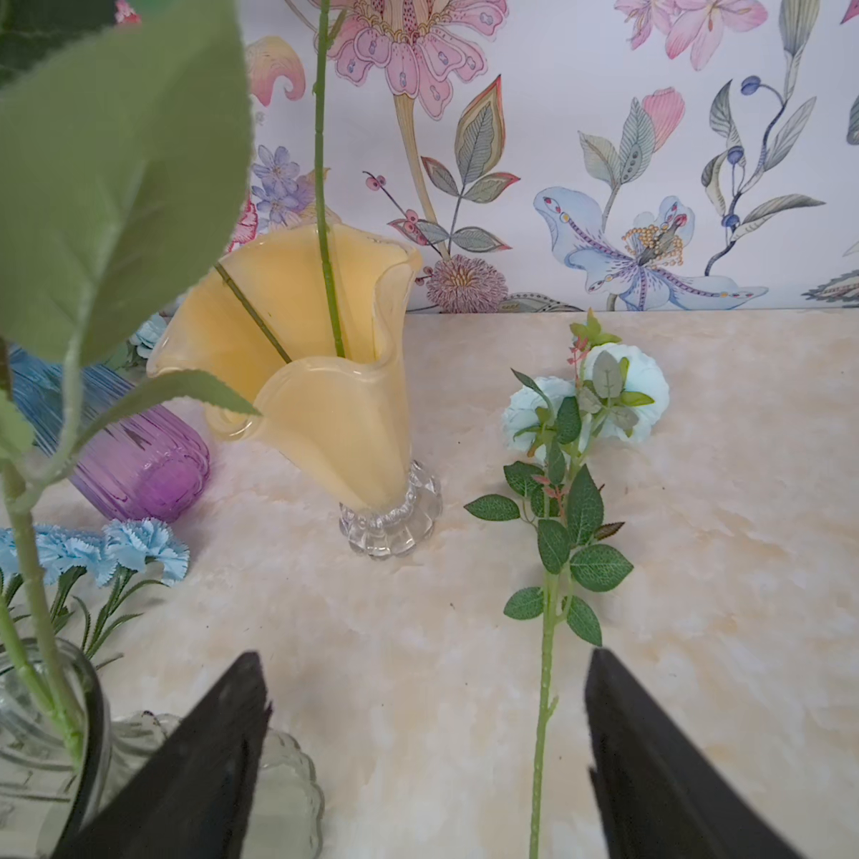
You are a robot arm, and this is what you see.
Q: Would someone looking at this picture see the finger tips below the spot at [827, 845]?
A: no
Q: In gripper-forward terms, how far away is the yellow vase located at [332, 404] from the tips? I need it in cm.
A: about 15.0 centimeters
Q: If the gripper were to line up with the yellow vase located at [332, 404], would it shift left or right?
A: left
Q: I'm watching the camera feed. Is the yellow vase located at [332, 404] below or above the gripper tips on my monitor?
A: above
